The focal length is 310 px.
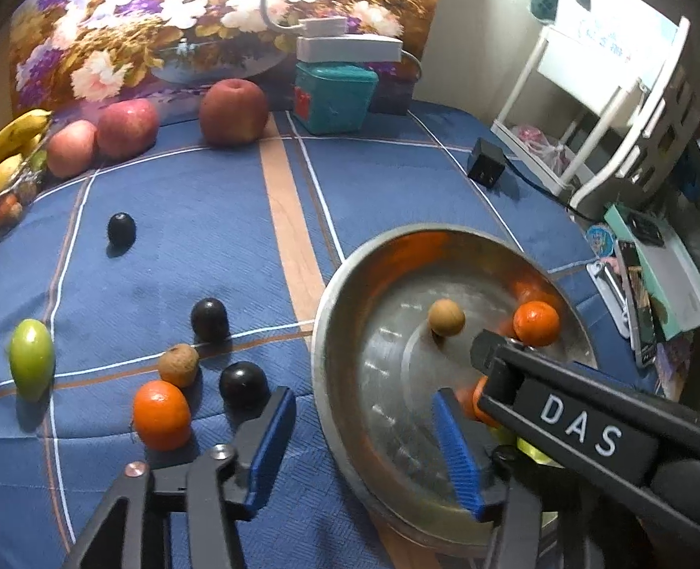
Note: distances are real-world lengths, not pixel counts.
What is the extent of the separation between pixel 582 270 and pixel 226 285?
39.8cm

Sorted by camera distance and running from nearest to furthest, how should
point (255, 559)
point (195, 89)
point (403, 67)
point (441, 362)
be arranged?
point (255, 559)
point (441, 362)
point (195, 89)
point (403, 67)

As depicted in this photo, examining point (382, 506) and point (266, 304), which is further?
point (266, 304)

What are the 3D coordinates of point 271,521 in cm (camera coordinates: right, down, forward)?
(-4.3, 12.2, 12.1)

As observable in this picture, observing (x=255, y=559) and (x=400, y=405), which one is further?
(x=400, y=405)

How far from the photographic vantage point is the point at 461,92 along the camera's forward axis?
1.606ft

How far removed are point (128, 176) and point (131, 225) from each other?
95 mm

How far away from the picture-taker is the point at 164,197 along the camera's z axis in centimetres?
22.9

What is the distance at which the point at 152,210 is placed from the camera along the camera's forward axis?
8.58 inches

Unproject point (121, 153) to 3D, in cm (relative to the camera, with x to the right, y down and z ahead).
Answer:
(-24.8, -14.8, 24.1)

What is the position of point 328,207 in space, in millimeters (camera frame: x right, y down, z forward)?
(-18, -66, 256)

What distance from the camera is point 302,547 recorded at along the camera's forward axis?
4.53 inches

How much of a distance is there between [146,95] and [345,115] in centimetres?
25.3

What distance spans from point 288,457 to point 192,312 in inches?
3.86

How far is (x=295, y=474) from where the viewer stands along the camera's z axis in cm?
13.9

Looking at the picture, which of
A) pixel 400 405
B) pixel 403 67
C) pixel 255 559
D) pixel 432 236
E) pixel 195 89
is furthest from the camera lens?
pixel 403 67

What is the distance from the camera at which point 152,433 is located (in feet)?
0.367

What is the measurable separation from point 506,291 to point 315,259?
0.162 meters

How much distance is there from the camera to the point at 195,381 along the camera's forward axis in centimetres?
15.5

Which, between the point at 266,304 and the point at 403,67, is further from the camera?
the point at 403,67

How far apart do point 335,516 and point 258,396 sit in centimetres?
7.9

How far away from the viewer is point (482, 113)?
0.540 meters

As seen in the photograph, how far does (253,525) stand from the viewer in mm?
117
